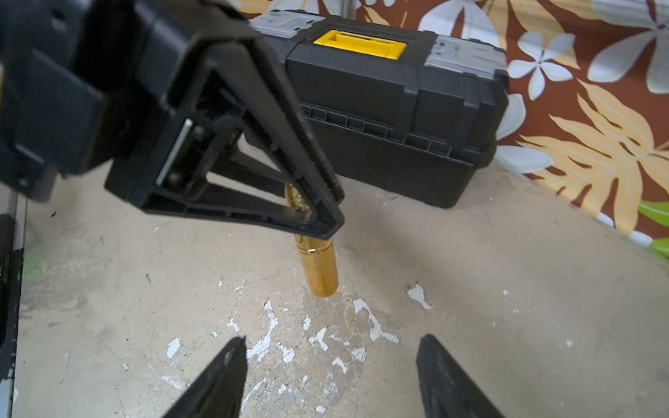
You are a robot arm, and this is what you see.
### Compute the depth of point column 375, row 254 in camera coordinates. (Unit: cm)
About 35.9 centimetres.

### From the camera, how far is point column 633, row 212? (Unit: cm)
The depth is 42.1 centimetres.

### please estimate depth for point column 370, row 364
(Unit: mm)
274 millimetres.

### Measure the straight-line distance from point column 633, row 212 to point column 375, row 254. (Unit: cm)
My estimate is 42.2 centimetres.

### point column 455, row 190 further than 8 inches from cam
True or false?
True

